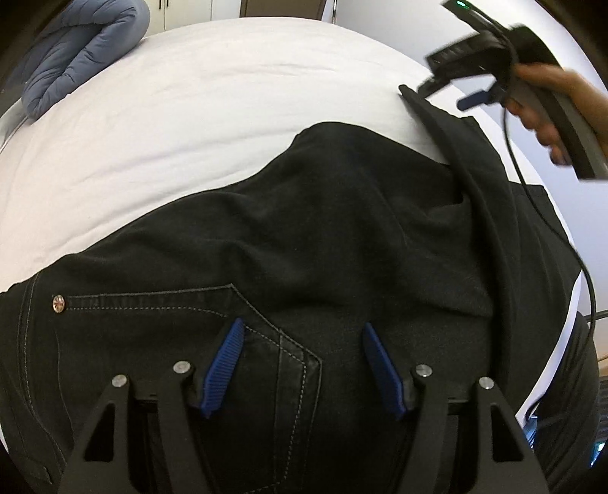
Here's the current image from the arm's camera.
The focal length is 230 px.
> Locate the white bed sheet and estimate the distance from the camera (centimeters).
[190, 114], 17.0 cm
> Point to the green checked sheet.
no green checked sheet in view
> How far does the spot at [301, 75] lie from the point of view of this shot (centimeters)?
23.5 cm
